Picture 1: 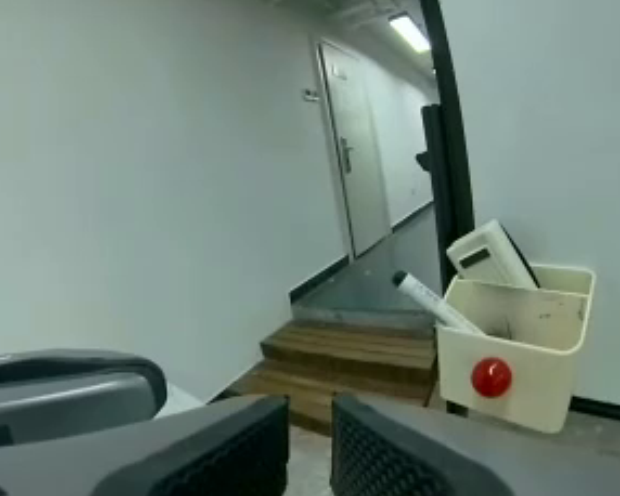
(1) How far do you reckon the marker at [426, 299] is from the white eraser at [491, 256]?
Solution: Roughly 0.07 m in a straight line.
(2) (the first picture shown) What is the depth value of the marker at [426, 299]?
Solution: Its depth is about 0.26 m.
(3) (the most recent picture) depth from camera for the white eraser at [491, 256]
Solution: Looks like 0.27 m.
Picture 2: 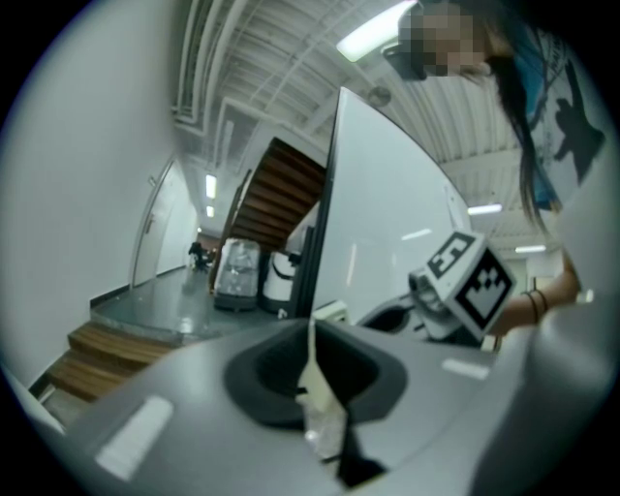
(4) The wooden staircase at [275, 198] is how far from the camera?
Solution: 2.59 m from the camera.
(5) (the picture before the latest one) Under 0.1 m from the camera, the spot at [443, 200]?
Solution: no
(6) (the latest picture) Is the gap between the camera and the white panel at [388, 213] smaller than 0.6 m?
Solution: yes
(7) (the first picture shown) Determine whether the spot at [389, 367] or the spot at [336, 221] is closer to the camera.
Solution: The spot at [389, 367] is the nearer one.
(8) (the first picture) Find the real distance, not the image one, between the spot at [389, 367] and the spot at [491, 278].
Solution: ~1.37 m
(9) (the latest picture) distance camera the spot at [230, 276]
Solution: Around 2.07 m.
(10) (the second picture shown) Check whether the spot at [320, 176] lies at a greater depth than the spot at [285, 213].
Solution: no
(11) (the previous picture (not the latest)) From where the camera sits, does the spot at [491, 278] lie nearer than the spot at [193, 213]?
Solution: yes
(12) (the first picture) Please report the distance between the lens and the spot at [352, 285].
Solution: Approximately 2.41 m.
